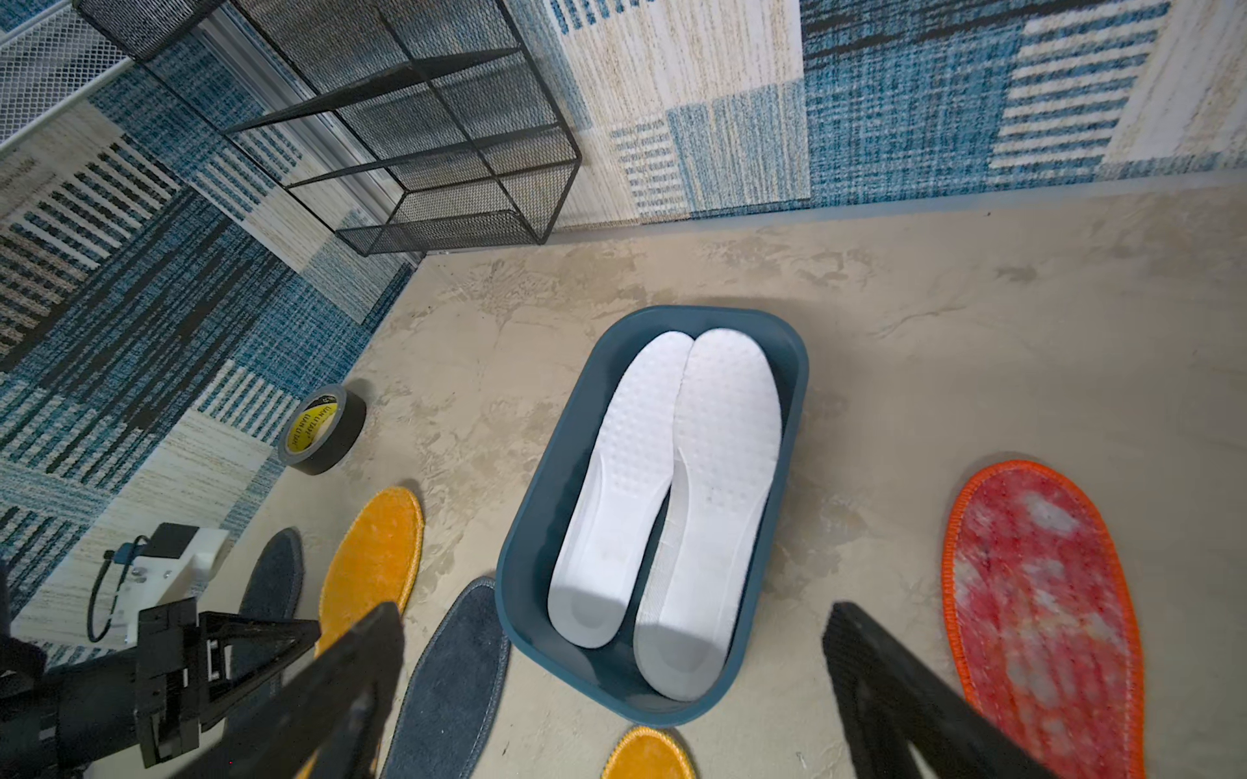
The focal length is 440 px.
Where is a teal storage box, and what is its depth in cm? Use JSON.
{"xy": [595, 683], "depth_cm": 24.4}
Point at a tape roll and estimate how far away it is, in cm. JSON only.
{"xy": [322, 428], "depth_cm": 55.7}
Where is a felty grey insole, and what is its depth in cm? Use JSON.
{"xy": [461, 669], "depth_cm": 33.0}
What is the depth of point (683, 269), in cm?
46.2
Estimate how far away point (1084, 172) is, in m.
0.348
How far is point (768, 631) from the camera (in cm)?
26.8
